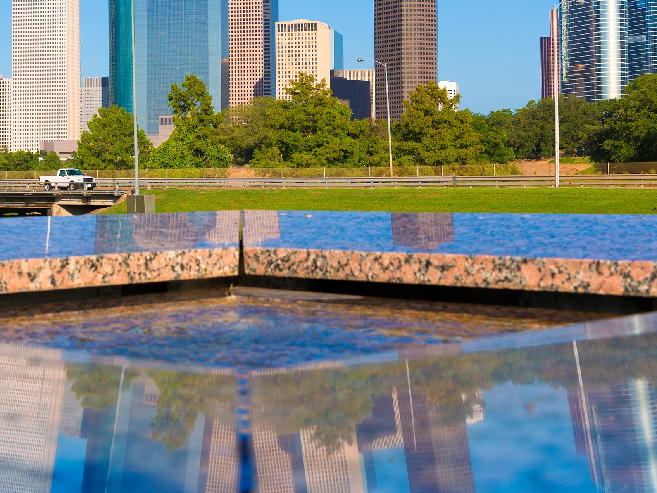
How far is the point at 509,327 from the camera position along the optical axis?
4.55 meters

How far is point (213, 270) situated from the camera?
5492 millimetres

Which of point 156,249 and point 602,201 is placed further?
point 602,201

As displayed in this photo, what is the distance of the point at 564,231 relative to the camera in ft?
18.9

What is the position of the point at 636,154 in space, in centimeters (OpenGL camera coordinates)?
(2414, 727, -7602)

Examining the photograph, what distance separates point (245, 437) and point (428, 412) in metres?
0.40

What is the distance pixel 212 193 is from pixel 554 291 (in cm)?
4334

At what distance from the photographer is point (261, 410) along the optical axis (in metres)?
1.86

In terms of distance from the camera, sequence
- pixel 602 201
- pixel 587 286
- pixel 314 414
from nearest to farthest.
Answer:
pixel 314 414 → pixel 587 286 → pixel 602 201

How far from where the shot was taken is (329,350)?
13.9 ft

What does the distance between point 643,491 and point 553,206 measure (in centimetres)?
3070

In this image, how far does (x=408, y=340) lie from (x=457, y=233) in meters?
1.52

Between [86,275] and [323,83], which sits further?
[323,83]

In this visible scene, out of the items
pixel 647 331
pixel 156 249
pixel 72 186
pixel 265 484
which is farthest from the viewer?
pixel 72 186

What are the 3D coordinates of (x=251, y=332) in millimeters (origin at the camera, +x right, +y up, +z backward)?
(-371, -408, -4693)

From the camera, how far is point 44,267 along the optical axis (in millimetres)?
4807

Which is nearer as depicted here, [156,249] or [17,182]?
[156,249]

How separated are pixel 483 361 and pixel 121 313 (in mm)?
3050

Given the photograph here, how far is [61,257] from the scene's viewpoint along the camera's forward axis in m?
4.88

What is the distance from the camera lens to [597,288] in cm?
431

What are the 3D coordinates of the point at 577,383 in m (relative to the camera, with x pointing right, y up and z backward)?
(0.53, -0.29, -2.11)

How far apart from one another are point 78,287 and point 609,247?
268 centimetres

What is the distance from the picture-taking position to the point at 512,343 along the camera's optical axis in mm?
2694
